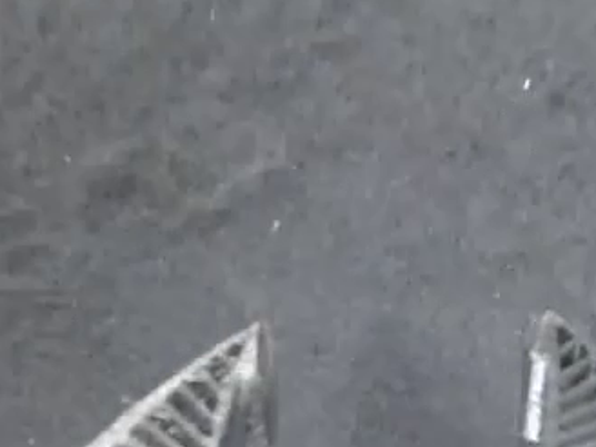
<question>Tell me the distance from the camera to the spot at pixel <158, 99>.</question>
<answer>Looks like 0.154m.</answer>
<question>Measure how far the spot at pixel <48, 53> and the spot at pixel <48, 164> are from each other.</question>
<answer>The distance is about 0.021m.</answer>
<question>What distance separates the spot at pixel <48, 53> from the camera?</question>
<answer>The camera is 0.157m from the spot at pixel <48, 53>.</answer>
